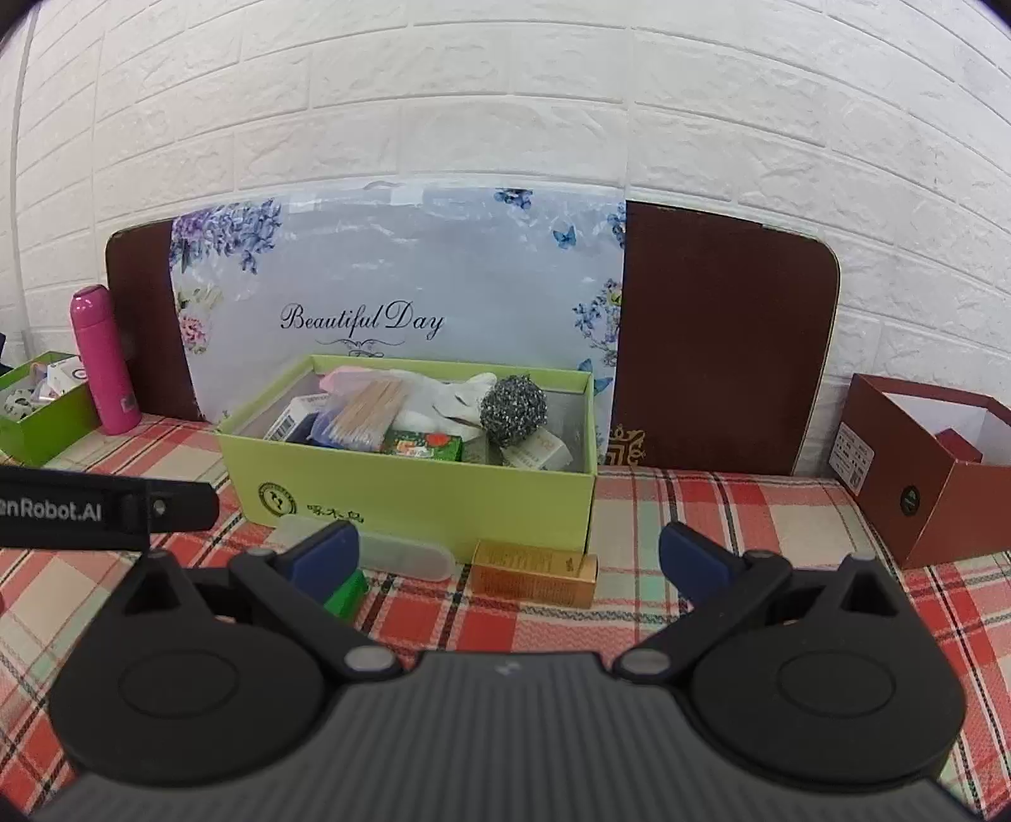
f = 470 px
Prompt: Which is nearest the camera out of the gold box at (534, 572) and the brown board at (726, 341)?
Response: the gold box

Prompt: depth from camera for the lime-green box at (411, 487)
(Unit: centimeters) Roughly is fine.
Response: 30cm

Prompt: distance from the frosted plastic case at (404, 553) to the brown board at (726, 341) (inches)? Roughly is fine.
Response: 13in

